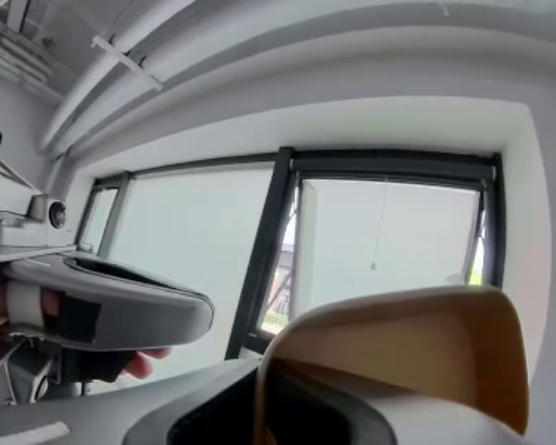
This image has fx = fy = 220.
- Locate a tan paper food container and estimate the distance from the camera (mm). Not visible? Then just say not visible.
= (x=411, y=359), 116 millimeters
